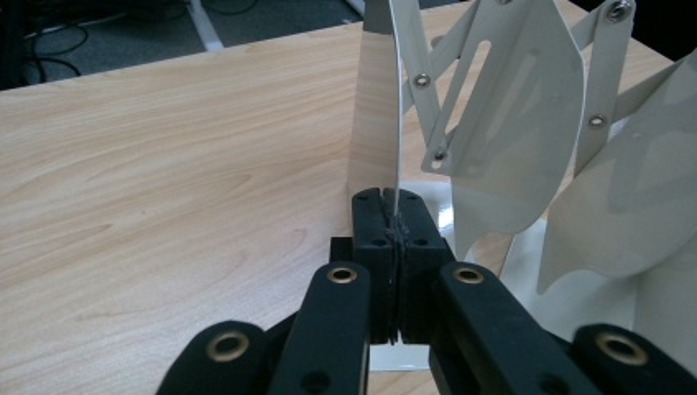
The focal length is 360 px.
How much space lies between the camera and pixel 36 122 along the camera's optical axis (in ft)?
0.937

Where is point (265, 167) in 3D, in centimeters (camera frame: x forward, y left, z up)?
(28.1, 6.6, 2.4)

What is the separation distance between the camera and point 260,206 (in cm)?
25.9

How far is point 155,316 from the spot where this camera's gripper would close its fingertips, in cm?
16.5

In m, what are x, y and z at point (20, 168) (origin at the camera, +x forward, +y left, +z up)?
(0.258, 0.239, 0.021)

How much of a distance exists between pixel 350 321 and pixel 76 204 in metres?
0.264

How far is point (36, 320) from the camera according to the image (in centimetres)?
19.9

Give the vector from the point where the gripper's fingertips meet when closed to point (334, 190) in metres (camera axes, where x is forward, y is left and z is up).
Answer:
(0.160, 0.021, 0.014)

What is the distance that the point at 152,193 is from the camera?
10.08 inches

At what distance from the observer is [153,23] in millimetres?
1511

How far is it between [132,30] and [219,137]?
1559 millimetres

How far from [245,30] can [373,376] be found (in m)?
1.637

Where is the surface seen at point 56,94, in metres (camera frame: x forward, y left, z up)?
(0.307, 0.254, 0.090)

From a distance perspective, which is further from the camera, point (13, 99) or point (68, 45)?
point (68, 45)

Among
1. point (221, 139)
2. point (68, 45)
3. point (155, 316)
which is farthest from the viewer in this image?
point (68, 45)

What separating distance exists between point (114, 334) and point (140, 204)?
0.090 meters

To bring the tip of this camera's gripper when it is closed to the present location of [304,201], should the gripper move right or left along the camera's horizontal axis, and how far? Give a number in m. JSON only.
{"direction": "left", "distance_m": 0.042}

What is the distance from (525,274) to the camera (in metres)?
0.243

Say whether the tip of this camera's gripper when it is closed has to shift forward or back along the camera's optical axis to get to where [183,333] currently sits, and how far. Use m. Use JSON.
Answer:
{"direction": "forward", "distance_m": 0.089}

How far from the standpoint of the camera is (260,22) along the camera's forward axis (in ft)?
5.218

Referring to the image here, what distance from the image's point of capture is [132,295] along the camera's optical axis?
0.696ft

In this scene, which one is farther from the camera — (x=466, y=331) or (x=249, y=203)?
(x=249, y=203)

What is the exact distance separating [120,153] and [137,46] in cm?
142.6

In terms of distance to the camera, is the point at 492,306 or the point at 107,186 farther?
the point at 107,186

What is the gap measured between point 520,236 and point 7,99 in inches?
16.90

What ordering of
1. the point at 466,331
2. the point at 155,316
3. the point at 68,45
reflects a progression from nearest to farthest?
the point at 466,331 < the point at 155,316 < the point at 68,45

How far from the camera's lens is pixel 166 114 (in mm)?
306
